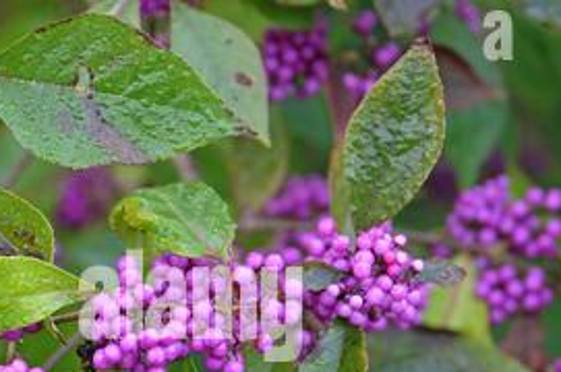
Give me a length estimate for the cluster of purple berries at (x=191, y=315). Round it. Write numbers in words.
Answer: Four centimetres.
Hey, how wide's the cluster of purple berries at (x=191, y=315)? Round it. Write numbers in words.
Answer: Two centimetres.
From where this photo was taken, how far away is the green leaf at (x=100, y=96)? Round it. Write numbers in words.
Answer: Forty-five centimetres.
